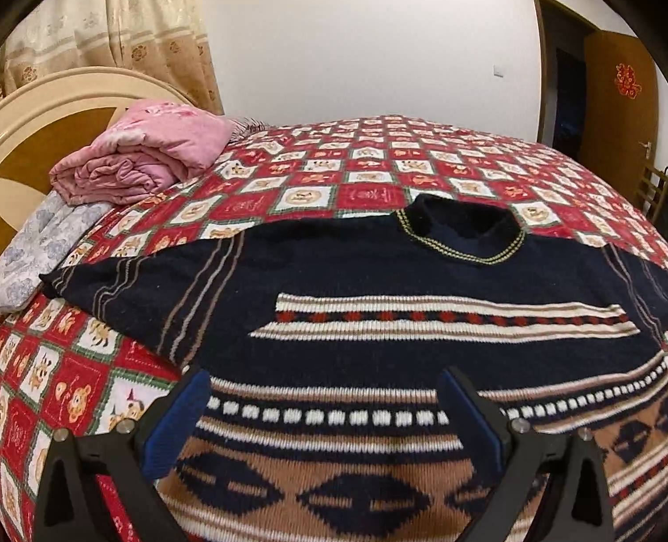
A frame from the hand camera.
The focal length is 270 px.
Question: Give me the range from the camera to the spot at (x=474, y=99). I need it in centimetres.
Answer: 141.2

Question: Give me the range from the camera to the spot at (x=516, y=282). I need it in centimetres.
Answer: 21.4

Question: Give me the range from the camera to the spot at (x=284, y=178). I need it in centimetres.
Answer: 45.0

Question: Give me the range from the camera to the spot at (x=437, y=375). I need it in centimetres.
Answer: 14.7

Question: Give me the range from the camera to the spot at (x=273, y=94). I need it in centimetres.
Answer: 141.1

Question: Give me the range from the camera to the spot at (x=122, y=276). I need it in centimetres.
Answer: 25.5

